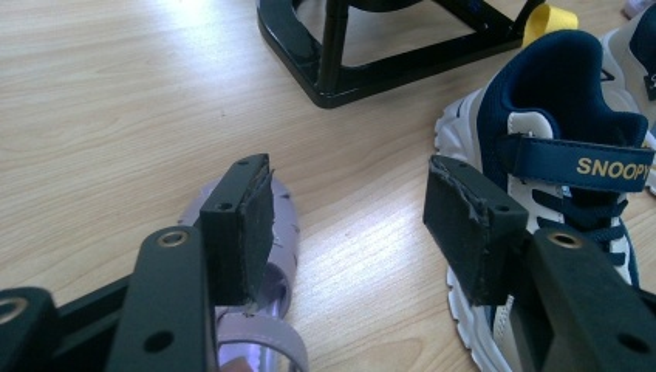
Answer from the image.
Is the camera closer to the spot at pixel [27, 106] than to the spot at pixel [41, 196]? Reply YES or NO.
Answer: NO
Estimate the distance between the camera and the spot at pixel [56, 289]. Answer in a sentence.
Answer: Measured from the camera, the spot at pixel [56, 289] is 7.1 inches away.
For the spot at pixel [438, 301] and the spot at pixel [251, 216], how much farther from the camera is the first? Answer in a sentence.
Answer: The depth of the spot at pixel [438, 301] exceeds that of the spot at pixel [251, 216] by 4.6 inches.
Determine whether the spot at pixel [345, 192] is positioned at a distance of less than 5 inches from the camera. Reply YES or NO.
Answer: NO
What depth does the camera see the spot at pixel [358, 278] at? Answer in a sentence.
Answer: The camera sees the spot at pixel [358, 278] at a depth of 8.0 inches.
